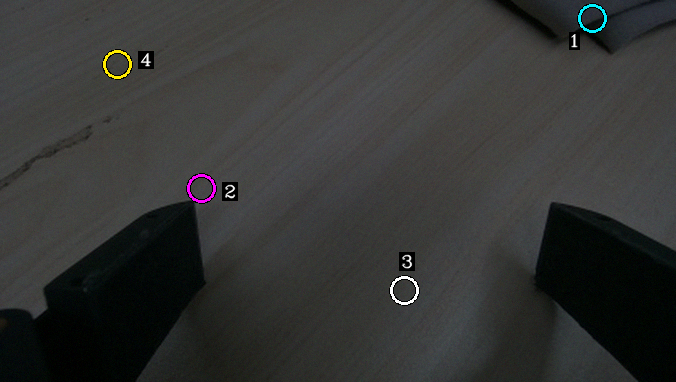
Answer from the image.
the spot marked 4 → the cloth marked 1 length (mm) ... 186
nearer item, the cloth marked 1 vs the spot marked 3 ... spot marked 3
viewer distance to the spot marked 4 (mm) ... 134
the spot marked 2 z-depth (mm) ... 109
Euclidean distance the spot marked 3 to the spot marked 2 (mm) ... 69
